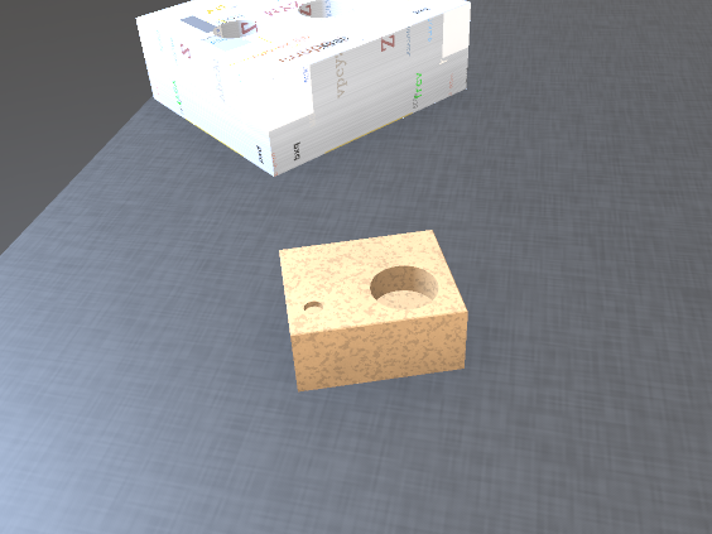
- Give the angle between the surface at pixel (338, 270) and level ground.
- roughly 0°
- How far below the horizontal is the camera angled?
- roughly 39°
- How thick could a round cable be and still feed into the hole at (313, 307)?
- roughly 0.3 inches
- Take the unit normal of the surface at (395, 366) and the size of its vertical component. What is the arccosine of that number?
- roughly 90°
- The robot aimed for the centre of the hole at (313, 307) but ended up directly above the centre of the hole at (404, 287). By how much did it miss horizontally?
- roughly 1.7 inches
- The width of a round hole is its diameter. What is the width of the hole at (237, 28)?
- roughly 1.4 inches
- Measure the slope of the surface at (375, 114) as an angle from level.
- roughly 90°
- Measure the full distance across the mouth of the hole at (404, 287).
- roughly 1.2 inches
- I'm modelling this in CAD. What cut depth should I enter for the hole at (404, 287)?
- roughly 0.6 inches
